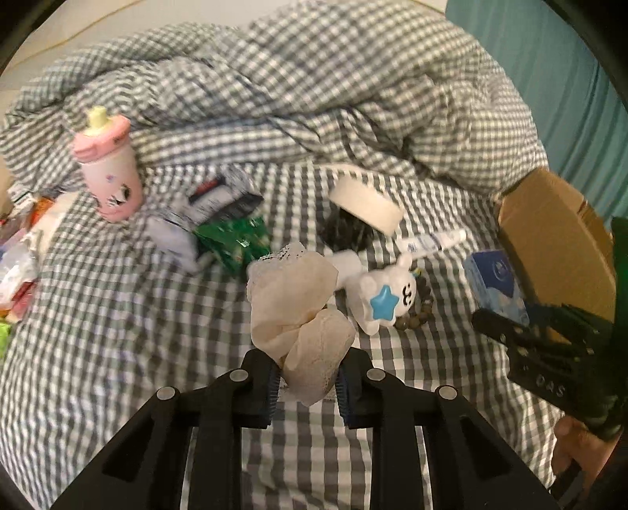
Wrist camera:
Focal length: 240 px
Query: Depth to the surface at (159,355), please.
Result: 16.7 centimetres
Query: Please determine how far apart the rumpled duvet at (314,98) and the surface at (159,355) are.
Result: 36.2 centimetres
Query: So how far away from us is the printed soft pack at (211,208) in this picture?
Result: 23.3 centimetres
